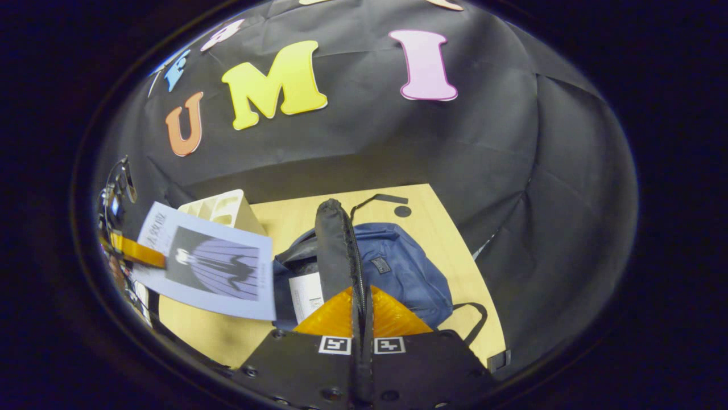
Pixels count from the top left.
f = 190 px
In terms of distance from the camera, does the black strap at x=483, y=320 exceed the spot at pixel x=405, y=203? No.
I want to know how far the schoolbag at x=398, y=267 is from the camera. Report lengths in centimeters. Approx. 39.0 cm.
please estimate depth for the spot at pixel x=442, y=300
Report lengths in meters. Approx. 0.307 m.
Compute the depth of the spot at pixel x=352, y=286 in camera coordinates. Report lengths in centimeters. Approx. 13.4 cm.
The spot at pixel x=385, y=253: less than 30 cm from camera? No.
